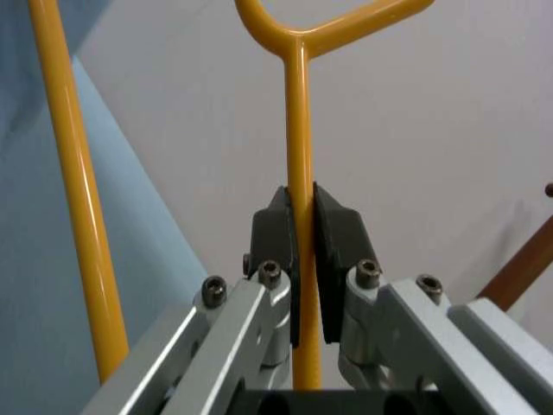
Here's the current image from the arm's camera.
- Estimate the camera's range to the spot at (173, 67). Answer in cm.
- Its depth is about 51.2 cm.
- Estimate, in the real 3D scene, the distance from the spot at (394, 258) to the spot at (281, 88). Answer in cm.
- My estimate is 37.4 cm.
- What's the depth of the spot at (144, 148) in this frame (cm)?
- Estimated at 50.7 cm.
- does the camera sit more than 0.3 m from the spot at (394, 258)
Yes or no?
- Yes
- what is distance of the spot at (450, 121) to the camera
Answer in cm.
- Roughly 61.7 cm from the viewpoint.
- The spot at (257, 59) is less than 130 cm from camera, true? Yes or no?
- Yes
